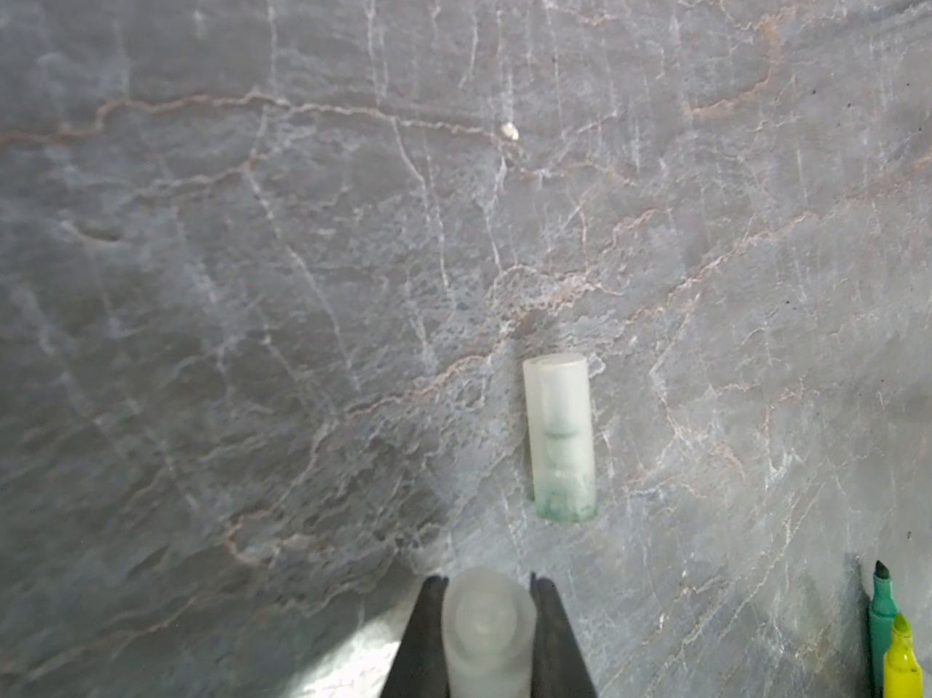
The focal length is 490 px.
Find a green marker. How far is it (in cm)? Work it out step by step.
Pixel: (885, 607)
Edge pixels: (883, 564), (883, 683)
Size in pixels = 683 - 564 = 119 px
Actual size ≈ 6.2 cm
Depth = focal length * actual size / size in pixels = 490 * 6.2 / 119 = 25.5 cm
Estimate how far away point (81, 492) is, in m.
0.072
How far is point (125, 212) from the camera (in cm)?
7.4
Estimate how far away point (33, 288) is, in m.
0.068
